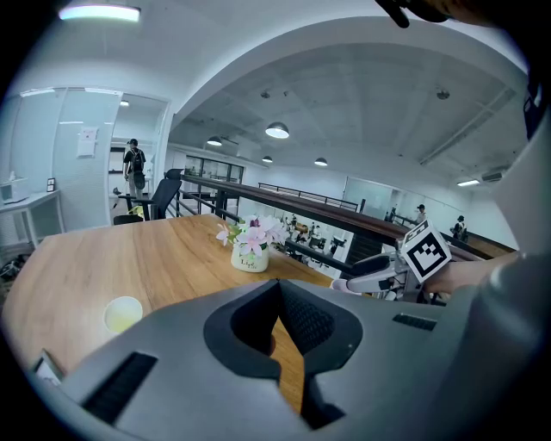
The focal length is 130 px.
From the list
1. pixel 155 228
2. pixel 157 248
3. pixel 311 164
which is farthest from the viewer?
pixel 311 164

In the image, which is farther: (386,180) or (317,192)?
(317,192)

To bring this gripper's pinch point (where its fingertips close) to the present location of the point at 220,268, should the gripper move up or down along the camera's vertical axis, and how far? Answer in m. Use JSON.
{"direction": "down", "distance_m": 0.105}

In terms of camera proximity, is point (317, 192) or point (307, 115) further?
point (317, 192)

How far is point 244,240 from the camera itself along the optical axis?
311mm

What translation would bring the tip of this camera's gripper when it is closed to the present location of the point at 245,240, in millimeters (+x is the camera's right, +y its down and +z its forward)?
(-81, 3, 202)

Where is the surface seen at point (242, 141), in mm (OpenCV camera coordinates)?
(-1438, -3298, 5059)

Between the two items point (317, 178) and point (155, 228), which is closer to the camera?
point (155, 228)

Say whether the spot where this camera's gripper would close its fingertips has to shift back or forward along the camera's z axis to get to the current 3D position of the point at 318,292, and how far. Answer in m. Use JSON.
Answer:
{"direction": "back", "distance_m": 0.031}

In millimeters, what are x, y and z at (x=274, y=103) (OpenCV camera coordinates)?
(-40, -3154, 2907)

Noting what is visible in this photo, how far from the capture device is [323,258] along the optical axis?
561mm

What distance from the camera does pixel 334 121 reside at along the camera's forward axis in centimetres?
321.4

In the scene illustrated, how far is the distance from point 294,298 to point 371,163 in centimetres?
577.2

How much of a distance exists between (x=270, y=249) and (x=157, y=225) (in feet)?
1.898

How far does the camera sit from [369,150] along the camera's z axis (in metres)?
3.868

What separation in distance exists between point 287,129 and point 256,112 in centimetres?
188.9

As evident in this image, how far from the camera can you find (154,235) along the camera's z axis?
0.433m

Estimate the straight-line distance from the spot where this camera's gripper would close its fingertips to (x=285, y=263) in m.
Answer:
0.382

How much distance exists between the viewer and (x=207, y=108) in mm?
3103

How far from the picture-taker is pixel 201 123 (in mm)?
3934

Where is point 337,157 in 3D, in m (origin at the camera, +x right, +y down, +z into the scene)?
(2.534, -2.479, 4.725)

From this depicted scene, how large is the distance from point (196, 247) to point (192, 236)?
0.097 metres

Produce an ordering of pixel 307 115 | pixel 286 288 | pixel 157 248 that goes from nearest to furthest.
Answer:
pixel 286 288
pixel 157 248
pixel 307 115

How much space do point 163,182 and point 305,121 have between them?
4194 mm

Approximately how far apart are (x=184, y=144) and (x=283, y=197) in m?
5.455

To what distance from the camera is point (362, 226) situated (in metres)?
0.438

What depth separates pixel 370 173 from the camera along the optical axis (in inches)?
167.80
